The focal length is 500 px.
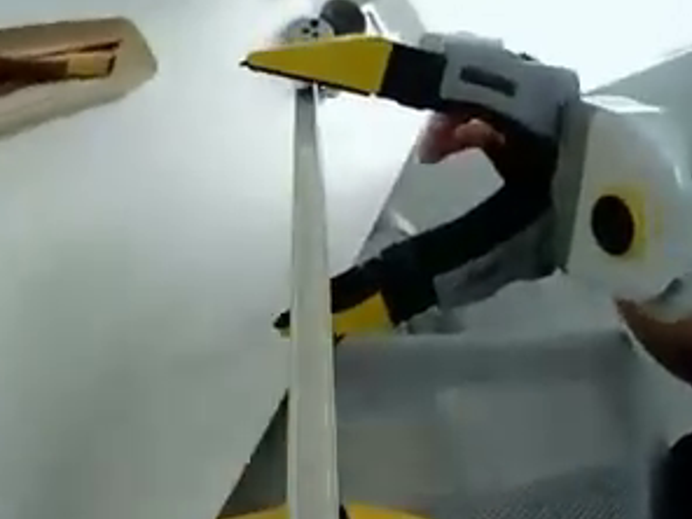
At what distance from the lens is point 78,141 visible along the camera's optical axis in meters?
0.250

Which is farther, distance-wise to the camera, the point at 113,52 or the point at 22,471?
the point at 113,52

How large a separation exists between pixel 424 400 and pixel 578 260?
0.197 m

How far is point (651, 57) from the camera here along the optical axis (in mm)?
2103

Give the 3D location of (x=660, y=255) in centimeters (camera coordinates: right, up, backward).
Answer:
(11.5, 0.2, -15.4)

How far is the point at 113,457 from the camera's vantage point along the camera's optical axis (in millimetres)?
199

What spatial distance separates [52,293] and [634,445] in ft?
1.188

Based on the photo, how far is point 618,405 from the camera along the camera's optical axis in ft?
1.006

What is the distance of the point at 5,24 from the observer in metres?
0.216

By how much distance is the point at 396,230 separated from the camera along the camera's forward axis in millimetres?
1412

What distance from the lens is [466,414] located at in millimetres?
333

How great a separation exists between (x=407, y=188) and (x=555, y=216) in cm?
229.7

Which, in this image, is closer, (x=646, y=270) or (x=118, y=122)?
(x=646, y=270)

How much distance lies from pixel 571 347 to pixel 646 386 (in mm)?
70

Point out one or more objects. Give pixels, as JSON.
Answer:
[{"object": "lid", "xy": [307, 347]}]

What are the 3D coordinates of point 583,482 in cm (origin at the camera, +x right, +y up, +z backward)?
(15.2, -13.9, -26.4)

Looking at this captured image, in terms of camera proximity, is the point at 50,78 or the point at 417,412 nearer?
the point at 50,78

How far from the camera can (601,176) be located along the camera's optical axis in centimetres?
16.8
